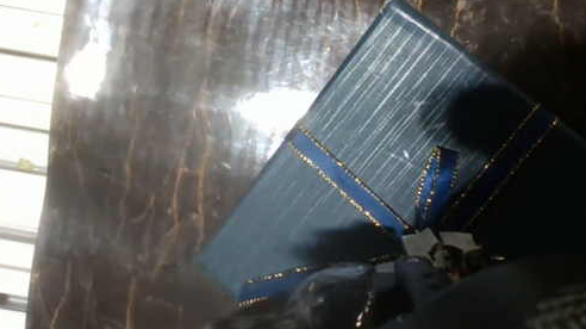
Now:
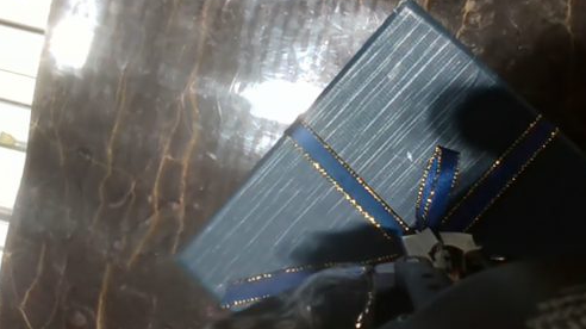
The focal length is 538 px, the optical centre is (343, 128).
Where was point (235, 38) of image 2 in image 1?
[240, 52]
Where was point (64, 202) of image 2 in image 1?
[87, 220]
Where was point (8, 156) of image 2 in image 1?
[29, 181]
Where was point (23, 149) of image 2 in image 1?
[43, 173]
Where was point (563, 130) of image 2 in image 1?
[563, 119]
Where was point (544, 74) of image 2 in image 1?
[537, 64]
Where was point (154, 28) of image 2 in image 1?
[162, 47]
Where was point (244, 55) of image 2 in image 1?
[250, 67]
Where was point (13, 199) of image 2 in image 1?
[37, 222]
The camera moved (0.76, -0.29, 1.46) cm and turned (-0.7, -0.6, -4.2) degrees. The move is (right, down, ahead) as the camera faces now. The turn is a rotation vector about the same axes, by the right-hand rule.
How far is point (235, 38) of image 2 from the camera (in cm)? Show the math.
Same point in image 1: (240, 52)
Lens distortion: small
Without the rotation = (240, 52) rotated by (0.7, 0.6, 4.2) degrees = (252, 38)
Disparity in x = 252 - 235 = 17 px
Pixels from centre = 252 - 343 = -91 px
Depth = (focal length · move right - pixels from centre · move ahead) / disparity = (538 · 0.76 - (-91) · 1.46) / 17 = (408.88 - (-132.86)) / 17 = 541.74 / 17 = 31.9 cm
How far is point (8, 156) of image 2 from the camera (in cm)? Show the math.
Same point in image 1: (29, 181)
Lens distortion: small
Without the rotation = (29, 181) rotated by (0.7, 0.6, 4.2) degrees = (34, 151)
Disparity in x = 34 - 8 = 26 px
Pixels from centre = 34 - 343 = -309 px
Depth = (focal length · move right - pixels from centre · move ahead) / disparity = (538 · 0.76 - (-309) · 1.46) / 26 = (408.88 - (-451.14)) / 26 = 860.02 / 26 = 33.1 cm
